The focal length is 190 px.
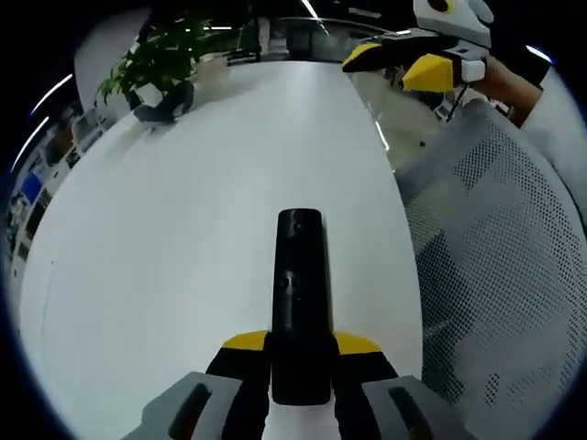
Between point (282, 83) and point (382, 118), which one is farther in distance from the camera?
point (382, 118)

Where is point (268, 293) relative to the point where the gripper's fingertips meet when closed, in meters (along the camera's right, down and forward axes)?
(-0.025, -0.004, 0.022)

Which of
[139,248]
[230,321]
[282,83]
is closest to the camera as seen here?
[230,321]

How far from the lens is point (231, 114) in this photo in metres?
0.325

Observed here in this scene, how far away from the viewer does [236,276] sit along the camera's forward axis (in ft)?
0.501

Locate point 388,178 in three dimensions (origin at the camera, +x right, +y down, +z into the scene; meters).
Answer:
(0.109, -0.072, 0.225)

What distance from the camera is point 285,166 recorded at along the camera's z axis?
0.228 m

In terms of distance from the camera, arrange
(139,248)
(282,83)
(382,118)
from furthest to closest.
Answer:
(382,118) > (282,83) > (139,248)

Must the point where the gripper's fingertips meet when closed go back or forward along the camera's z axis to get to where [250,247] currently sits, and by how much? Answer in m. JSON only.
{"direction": "forward", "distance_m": 0.044}

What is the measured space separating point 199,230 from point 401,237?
203mm

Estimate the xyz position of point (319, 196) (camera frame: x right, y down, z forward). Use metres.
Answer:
(0.017, -0.040, 0.202)

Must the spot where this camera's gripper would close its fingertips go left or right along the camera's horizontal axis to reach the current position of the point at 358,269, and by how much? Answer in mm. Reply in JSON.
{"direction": "right", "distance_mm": 50}

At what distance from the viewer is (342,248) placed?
170mm

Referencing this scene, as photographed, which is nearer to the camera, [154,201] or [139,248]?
[139,248]

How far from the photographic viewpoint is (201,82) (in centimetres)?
33.7

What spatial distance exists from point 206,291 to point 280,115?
0.327 metres

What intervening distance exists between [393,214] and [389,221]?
0.48 inches

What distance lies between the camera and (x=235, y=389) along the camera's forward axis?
50 millimetres

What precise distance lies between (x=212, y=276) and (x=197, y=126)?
12.63 inches

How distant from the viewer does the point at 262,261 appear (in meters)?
0.161

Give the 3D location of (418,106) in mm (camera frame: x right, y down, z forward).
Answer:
(2224, -2461, 2635)

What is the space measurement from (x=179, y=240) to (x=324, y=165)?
189 millimetres

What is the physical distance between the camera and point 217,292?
144 millimetres

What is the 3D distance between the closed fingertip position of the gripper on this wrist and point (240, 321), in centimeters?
4.9

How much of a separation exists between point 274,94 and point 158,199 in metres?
0.382

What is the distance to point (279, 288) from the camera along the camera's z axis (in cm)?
12.8
